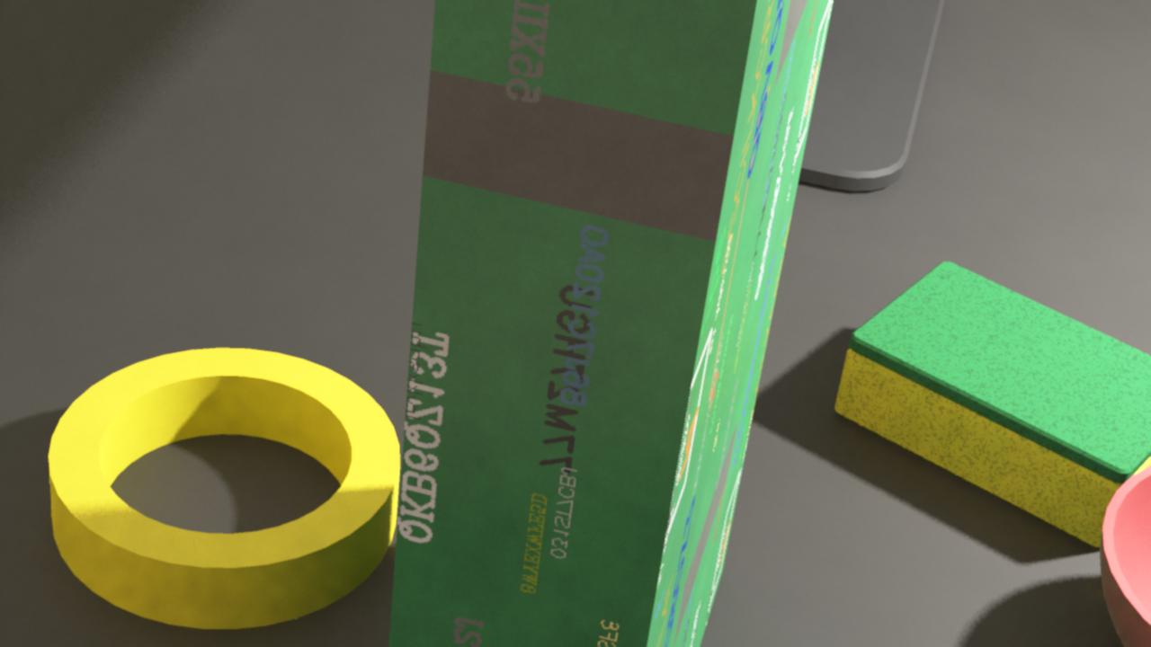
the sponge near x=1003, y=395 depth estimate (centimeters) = 68.2
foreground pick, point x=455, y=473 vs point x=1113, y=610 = point x=455, y=473
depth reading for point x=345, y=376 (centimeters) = 71.0
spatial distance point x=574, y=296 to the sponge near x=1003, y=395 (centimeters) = 33.5
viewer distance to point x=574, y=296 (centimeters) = 37.9
